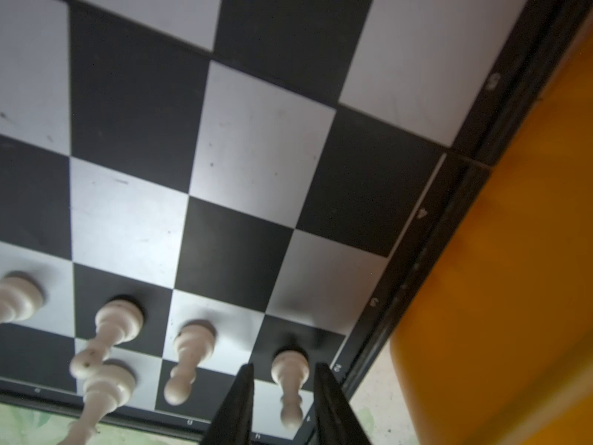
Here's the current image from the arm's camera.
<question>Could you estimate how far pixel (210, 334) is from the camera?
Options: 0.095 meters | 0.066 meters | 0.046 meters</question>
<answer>0.095 meters</answer>
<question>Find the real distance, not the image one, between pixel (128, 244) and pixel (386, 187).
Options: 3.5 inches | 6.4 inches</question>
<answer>3.5 inches</answer>
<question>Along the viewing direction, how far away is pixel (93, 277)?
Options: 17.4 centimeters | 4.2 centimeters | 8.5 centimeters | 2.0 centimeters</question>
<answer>8.5 centimeters</answer>
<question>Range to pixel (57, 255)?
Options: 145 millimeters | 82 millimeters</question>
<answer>82 millimeters</answer>
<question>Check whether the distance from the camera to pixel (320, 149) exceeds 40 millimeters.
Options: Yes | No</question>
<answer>Yes</answer>
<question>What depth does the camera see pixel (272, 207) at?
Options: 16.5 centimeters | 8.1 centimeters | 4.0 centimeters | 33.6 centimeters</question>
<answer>8.1 centimeters</answer>
